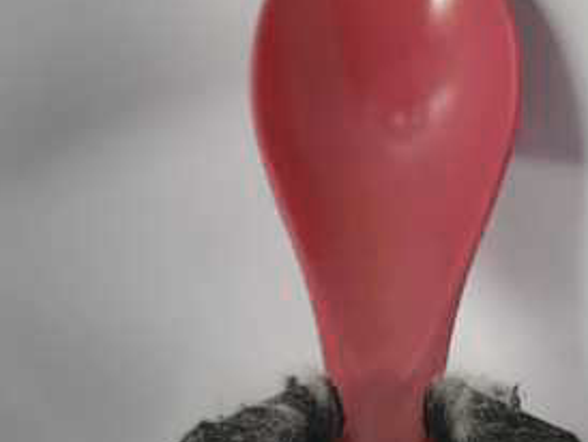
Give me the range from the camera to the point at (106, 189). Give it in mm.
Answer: 225 millimetres.
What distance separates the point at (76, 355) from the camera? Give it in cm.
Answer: 21.6 centimetres.
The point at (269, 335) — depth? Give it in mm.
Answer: 224 millimetres.
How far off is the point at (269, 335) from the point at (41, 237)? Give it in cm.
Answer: 3.8 centimetres.
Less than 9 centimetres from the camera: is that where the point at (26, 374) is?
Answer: No.
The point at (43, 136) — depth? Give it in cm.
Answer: 22.1 centimetres.
